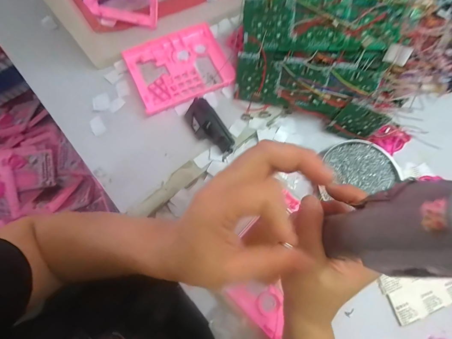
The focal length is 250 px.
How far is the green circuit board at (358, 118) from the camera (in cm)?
40.4
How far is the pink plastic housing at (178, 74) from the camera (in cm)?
43.5
